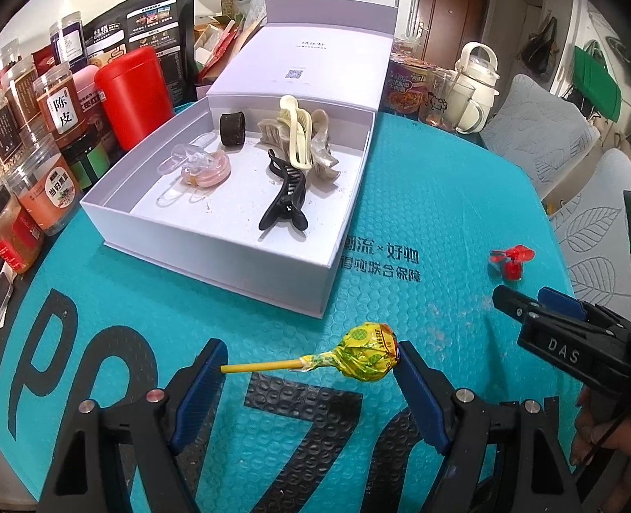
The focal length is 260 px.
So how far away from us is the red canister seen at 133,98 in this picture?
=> 24.3 cm.
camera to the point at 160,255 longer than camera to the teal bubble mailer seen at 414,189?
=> No.
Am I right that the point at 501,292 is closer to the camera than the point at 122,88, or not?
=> Yes.
